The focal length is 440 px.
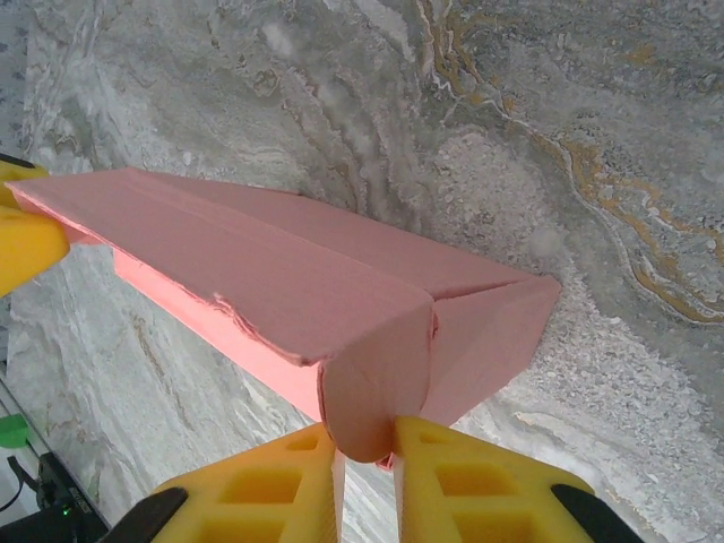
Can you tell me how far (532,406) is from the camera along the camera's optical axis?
185mm

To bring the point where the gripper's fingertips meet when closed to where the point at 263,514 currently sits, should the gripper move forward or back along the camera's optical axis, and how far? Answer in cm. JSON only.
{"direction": "back", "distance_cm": 3.4}

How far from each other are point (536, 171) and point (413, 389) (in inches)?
4.76

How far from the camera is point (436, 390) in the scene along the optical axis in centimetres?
11.2

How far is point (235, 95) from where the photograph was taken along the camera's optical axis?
0.958 ft

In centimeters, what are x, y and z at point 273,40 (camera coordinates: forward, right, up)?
(27.0, -5.5, 14.2)

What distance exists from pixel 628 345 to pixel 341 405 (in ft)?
0.437

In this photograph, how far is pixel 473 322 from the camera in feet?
0.382

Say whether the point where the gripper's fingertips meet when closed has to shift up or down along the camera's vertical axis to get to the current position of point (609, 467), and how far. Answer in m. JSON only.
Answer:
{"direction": "down", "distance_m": 0.040}

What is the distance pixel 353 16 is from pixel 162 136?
0.635ft

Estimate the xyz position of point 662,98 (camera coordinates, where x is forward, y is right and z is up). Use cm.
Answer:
(15.5, 10.6, 6.1)

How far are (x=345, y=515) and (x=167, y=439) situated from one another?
7.33 inches

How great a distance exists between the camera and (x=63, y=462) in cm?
49.5

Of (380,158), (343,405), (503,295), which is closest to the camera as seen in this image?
(343,405)

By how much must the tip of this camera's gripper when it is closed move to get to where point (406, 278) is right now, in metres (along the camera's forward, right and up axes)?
(0.017, 0.010, 0.034)

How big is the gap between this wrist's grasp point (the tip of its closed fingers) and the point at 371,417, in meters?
0.008

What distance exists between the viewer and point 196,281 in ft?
0.328

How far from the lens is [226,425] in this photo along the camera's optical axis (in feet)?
1.019

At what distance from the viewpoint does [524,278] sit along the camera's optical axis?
15.9 cm

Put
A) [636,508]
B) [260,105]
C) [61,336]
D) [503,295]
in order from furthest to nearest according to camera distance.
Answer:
[61,336] → [260,105] → [636,508] → [503,295]

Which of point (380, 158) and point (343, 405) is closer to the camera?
point (343, 405)

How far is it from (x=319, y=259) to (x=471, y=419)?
127 millimetres

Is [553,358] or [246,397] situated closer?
[553,358]

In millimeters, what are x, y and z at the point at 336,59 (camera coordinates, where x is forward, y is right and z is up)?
(241, -15, 116)

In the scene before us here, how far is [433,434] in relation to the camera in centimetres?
8.2

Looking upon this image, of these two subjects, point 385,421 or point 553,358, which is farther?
point 553,358

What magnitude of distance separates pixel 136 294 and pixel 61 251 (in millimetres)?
233
